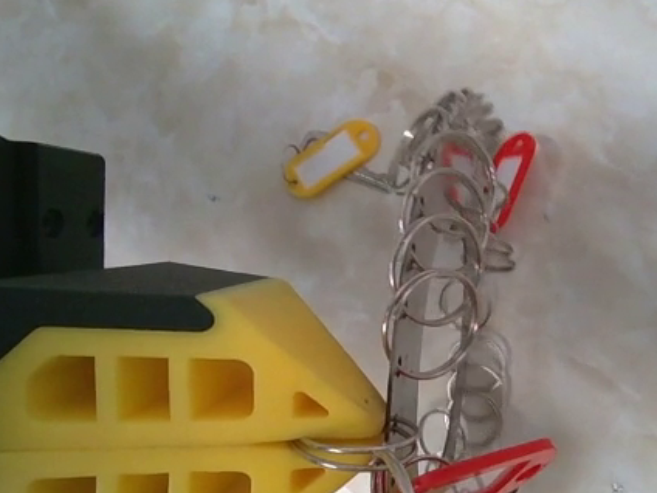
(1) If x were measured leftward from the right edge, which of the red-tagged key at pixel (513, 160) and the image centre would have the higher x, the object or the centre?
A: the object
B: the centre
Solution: B
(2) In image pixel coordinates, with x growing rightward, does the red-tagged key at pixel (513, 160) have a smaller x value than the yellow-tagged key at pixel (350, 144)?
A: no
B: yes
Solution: A
